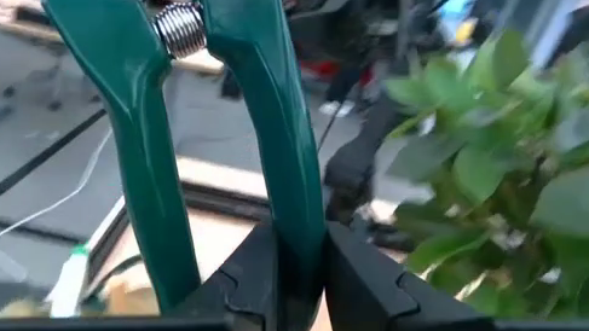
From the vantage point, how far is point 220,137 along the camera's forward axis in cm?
302.2

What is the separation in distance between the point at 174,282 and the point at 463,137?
0.170 m

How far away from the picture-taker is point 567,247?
180mm

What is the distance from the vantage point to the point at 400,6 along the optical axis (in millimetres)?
353

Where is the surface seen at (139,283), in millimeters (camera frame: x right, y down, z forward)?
(-152, 115, 369)

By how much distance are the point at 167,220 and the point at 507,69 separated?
0.192m

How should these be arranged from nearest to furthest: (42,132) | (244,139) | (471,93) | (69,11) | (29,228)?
1. (69,11)
2. (471,93)
3. (29,228)
4. (42,132)
5. (244,139)

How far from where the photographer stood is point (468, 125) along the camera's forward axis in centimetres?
20.3

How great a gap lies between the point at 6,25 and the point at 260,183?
1661 mm

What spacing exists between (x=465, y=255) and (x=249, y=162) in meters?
2.592

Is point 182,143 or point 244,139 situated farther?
point 244,139

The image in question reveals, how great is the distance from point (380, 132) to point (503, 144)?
1.596ft

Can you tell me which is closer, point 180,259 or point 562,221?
point 180,259

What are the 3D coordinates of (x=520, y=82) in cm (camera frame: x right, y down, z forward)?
(11.2, -4.1, 20.3)

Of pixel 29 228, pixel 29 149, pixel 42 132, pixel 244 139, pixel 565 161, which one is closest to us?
pixel 565 161

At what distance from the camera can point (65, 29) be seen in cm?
8.1

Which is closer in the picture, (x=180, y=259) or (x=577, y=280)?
(x=180, y=259)

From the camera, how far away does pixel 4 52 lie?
3267 mm

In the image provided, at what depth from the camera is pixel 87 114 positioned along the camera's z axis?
9.259ft

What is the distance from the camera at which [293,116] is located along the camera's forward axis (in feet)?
0.287

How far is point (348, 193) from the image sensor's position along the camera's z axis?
705 millimetres

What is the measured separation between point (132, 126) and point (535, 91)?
0.186 metres

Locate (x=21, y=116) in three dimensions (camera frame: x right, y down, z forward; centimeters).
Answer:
(-188.3, -33.8, 254.8)
